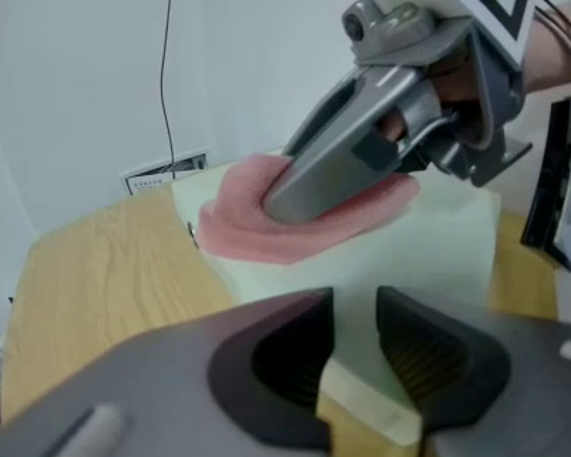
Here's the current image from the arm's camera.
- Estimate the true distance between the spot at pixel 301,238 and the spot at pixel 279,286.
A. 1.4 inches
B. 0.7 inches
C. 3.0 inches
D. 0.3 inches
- A.
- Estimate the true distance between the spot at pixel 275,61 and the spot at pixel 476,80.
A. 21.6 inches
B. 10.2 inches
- A.
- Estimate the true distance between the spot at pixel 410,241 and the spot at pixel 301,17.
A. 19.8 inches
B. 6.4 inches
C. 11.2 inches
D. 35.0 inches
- A.
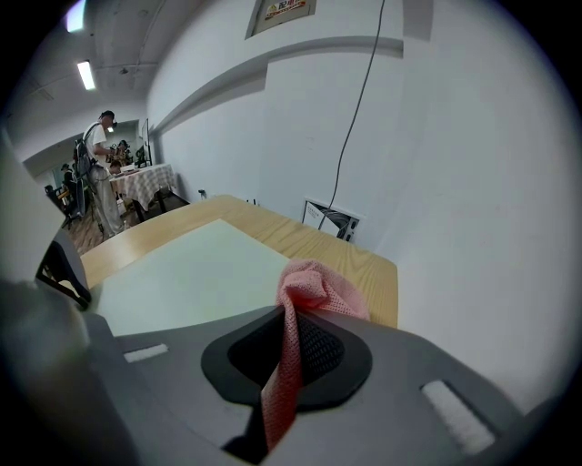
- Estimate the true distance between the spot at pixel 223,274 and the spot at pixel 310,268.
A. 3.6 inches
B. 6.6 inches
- A.
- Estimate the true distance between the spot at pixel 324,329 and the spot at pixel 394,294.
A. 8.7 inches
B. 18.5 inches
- A.
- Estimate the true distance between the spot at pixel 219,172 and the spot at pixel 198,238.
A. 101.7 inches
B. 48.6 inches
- B.
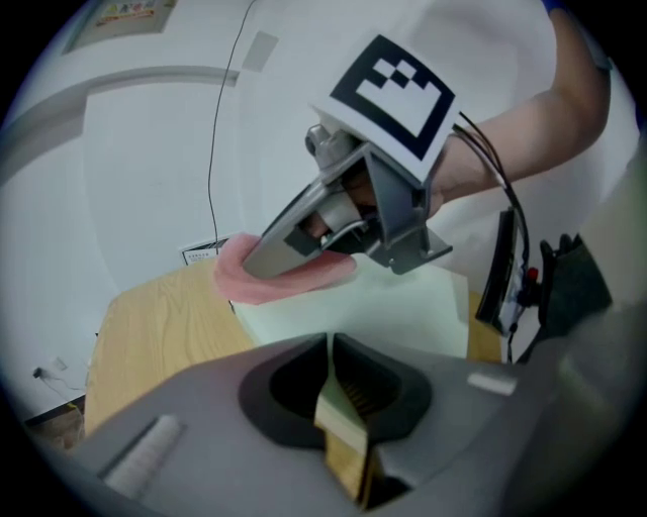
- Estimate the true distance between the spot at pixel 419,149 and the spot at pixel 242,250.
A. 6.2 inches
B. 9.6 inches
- A.
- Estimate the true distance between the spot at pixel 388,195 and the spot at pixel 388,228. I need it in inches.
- 0.9 inches
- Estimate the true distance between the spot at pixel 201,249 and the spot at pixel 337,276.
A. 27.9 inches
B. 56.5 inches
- A.
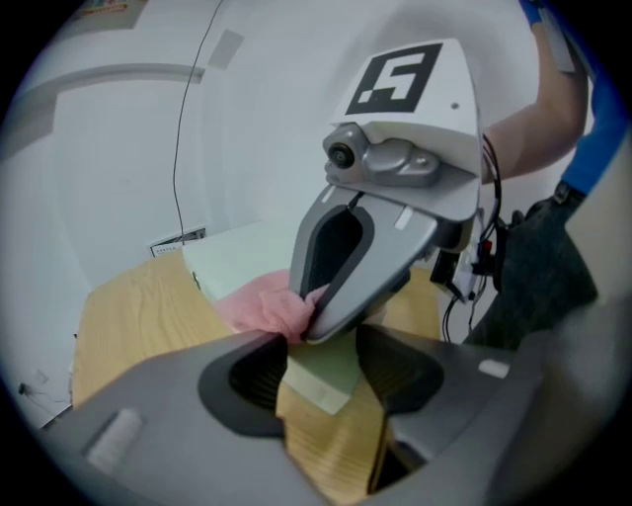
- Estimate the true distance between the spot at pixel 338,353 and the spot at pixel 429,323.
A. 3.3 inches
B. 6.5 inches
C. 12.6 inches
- B.
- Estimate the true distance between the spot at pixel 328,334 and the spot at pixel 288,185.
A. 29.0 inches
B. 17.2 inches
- B.
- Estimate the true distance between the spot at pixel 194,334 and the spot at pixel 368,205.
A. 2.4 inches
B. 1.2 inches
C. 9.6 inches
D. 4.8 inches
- C.
